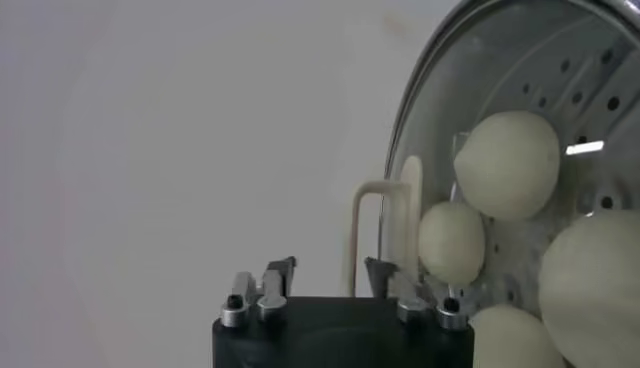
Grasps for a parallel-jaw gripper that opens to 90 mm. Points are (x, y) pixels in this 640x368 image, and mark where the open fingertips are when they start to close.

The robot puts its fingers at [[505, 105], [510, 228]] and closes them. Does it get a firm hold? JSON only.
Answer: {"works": true}

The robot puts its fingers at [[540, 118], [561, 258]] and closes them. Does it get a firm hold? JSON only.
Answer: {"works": false, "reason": "slips"}

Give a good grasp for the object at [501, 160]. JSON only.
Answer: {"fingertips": [[505, 226], [519, 102]]}

